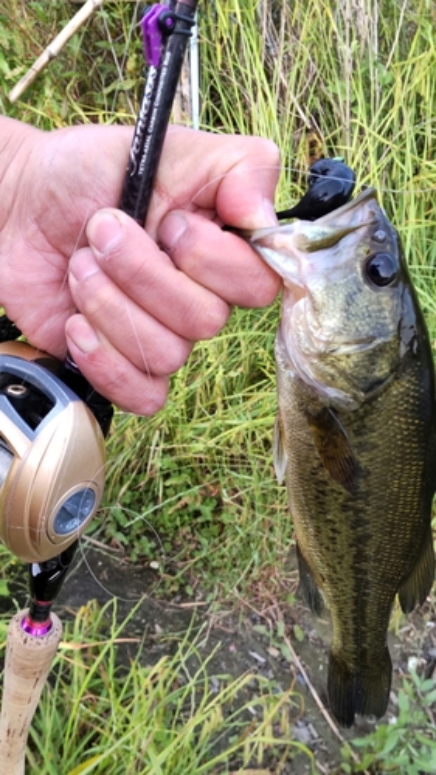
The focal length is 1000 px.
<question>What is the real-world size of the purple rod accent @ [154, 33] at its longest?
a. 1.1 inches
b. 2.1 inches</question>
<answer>a</answer>
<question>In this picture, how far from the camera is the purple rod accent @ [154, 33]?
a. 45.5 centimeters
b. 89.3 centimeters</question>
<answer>a</answer>
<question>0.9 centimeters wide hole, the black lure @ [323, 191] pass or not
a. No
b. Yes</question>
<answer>a</answer>
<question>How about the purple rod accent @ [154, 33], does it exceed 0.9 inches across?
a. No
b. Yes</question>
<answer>a</answer>
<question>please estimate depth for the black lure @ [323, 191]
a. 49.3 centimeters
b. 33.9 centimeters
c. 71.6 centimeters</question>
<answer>a</answer>
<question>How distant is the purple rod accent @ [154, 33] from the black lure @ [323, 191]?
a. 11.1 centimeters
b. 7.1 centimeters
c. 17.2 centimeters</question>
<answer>a</answer>
